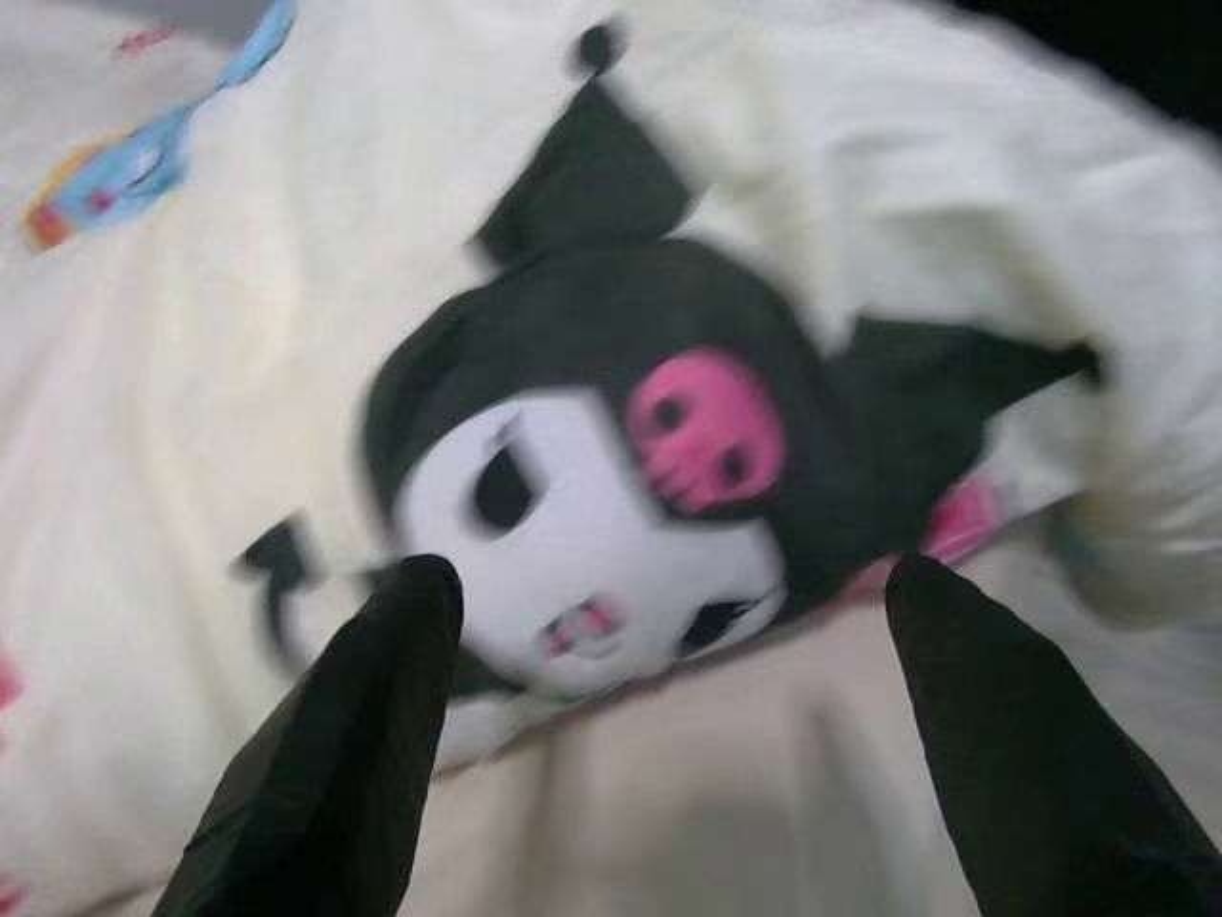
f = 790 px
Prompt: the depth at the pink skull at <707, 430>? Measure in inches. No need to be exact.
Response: 7 in

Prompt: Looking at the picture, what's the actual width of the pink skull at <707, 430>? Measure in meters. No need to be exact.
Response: 0.03 m

